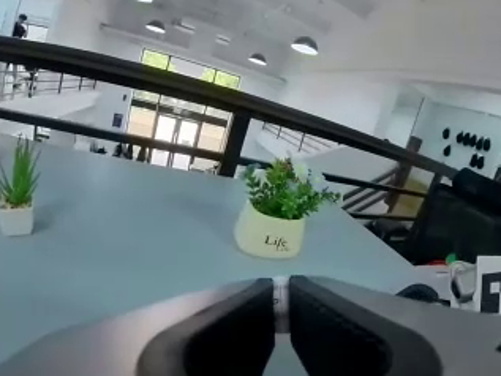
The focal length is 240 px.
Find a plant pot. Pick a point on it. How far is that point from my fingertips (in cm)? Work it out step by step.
Where the fingertips would meet: at (296, 273), depth ≈ 11.0 cm
Plant pot: at (263, 236), depth ≈ 38.5 cm
Forward = object depth − fingertip depth = 38.5 − 11.0 = 27.5 cm
Right of the fingertips ≈ -3.6 cm
Down from the fingertips ≈ 6.6 cm
Distance = √(forward² + right² + down²) = √(27.5² + (-3.6)² + 6.6²) = 28.5 cm
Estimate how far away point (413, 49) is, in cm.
357.3
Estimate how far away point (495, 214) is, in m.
0.967
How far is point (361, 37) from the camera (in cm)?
441.1
